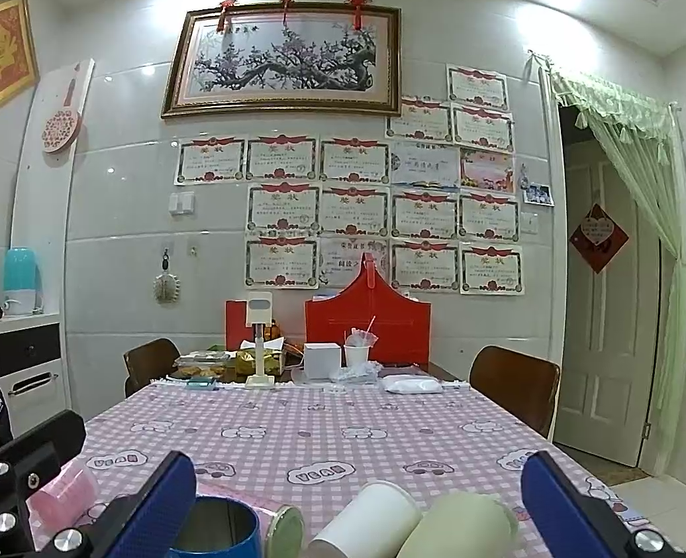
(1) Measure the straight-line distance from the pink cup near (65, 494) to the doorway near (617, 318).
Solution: 2.56 m
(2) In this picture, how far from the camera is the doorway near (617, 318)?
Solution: 2.02 m
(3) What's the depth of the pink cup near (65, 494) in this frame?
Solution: 0.30 m
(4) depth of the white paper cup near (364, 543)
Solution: 0.27 m
